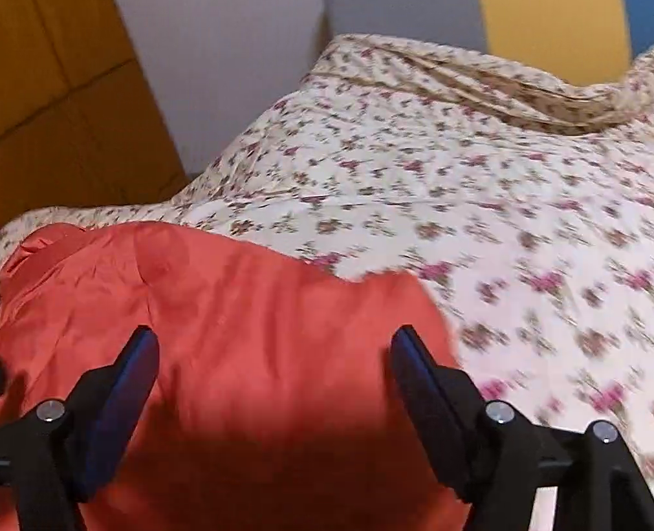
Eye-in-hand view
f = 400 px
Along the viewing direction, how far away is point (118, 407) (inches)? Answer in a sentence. The z-distance from the camera to point (118, 407) is 3.1 inches.
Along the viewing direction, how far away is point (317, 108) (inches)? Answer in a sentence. The z-distance from the camera to point (317, 108) is 28.8 inches.
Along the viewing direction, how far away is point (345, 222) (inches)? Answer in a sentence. The z-distance from the camera to point (345, 222) is 16.3 inches.
